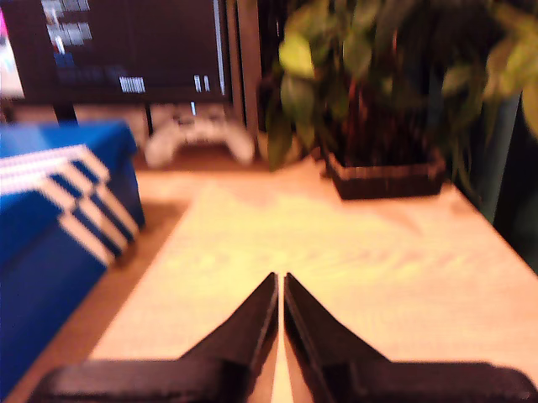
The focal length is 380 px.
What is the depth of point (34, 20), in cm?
41.4
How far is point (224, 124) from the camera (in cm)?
56.5
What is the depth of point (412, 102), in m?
0.417
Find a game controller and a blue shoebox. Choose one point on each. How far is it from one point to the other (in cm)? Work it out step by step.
Game controller: pixel (197, 133), depth ≈ 56.8 cm
Blue shoebox: pixel (59, 217), depth ≈ 28.2 cm
Gap across the image ≈ 12.1 cm
Depth gap = 56.8 - 28.2 = 28.6 cm
Total distance = √(gap across the image² + depth gap²) = √(12.1² + 28.6²) = 31.1 cm
